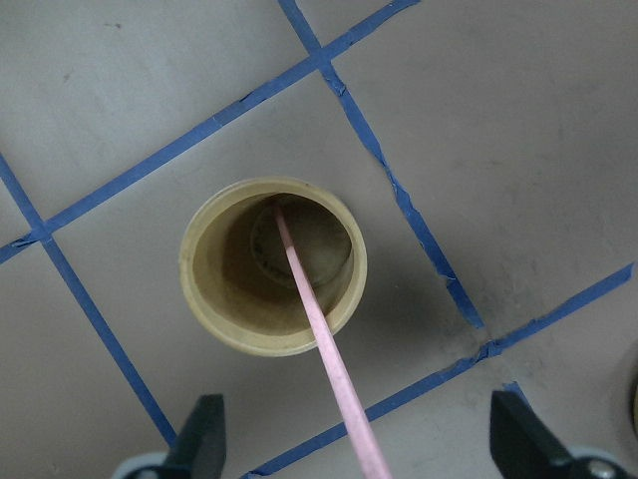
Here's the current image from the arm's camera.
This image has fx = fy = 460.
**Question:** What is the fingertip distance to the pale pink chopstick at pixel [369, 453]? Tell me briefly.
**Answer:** I estimate 19 mm.

